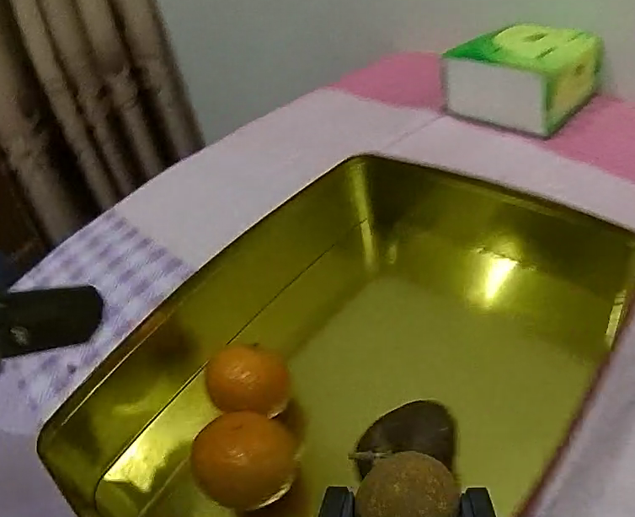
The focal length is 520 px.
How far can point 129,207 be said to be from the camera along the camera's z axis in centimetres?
43.0

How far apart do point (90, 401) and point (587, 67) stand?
0.445m

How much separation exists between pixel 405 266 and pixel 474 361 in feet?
0.252

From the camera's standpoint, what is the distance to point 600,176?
0.327 metres

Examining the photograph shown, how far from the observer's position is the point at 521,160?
0.357m

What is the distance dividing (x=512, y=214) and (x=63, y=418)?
0.234 metres

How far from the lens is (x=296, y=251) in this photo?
0.288 m

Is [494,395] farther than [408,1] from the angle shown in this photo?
No

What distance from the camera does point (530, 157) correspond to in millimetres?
359

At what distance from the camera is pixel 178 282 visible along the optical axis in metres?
0.322

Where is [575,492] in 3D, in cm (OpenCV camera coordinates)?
(9.8, 8.7, 16.5)

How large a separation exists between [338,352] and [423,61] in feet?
1.403

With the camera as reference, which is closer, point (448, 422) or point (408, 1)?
point (448, 422)

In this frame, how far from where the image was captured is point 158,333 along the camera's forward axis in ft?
0.763

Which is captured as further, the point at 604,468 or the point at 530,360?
the point at 530,360

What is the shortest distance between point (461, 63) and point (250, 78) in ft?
1.945

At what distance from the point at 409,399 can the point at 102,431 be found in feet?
0.468

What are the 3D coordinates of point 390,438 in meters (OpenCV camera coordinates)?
(0.026, 0.064, 0.177)

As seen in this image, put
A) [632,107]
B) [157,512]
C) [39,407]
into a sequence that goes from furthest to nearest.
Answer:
1. [632,107]
2. [39,407]
3. [157,512]

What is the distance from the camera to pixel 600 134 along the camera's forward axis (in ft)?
1.225

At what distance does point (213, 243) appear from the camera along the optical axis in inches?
13.72

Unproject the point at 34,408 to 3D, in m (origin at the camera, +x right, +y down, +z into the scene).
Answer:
(-0.175, 0.079, 0.272)

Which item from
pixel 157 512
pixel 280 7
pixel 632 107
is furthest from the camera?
pixel 280 7
